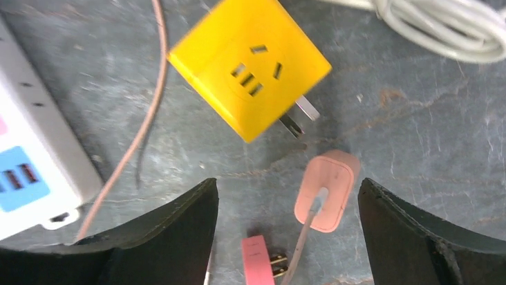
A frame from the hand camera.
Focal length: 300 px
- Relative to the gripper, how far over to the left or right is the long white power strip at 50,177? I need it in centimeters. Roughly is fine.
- Left: 15 cm.
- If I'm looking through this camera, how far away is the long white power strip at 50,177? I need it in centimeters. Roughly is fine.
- 18 cm.
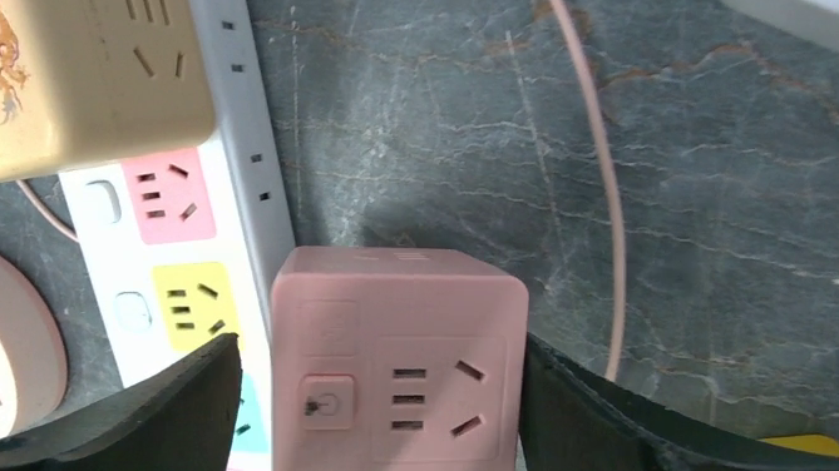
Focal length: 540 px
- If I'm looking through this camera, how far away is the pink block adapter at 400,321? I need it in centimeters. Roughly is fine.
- 12 cm.
